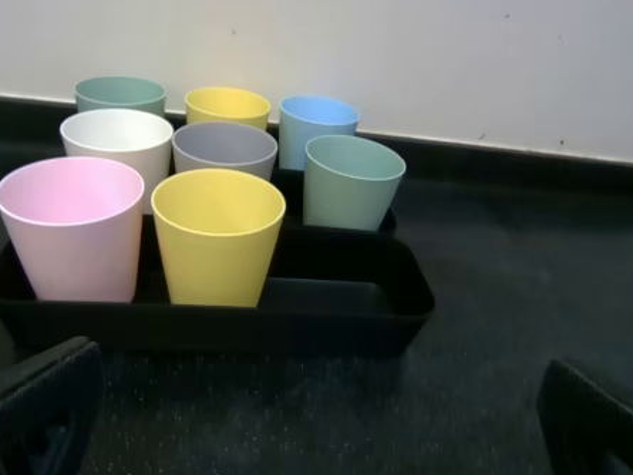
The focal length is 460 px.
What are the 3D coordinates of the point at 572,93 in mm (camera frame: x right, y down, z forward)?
(308, -174, 564)

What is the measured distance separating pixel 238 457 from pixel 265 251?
11.0cm

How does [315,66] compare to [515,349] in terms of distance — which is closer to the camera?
[515,349]

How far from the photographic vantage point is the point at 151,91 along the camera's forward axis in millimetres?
431

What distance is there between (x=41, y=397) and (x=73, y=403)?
0.037 feet

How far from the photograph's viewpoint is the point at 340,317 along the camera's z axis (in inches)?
10.92

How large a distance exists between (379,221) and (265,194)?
4.78 inches

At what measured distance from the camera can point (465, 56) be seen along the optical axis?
0.53 metres

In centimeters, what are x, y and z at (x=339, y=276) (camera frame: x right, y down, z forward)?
(1.8, 3.1, 36.7)

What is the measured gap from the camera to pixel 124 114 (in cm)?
35.7

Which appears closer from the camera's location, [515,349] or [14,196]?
[14,196]

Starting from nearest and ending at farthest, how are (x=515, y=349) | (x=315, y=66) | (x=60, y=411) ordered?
1. (x=60, y=411)
2. (x=515, y=349)
3. (x=315, y=66)

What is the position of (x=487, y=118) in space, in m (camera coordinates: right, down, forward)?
(0.208, -0.145, 0.570)

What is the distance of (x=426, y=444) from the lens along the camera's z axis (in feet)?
0.86

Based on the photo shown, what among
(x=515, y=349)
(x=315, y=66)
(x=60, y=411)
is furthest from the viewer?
(x=315, y=66)

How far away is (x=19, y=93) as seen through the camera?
475mm

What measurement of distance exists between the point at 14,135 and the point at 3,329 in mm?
286

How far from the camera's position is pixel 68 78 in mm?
476

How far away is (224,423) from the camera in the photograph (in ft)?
0.82

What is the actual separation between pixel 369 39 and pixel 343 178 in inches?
9.26

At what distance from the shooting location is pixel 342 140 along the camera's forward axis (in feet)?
1.33

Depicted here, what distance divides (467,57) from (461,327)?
1.073 feet

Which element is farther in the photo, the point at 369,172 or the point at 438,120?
the point at 438,120
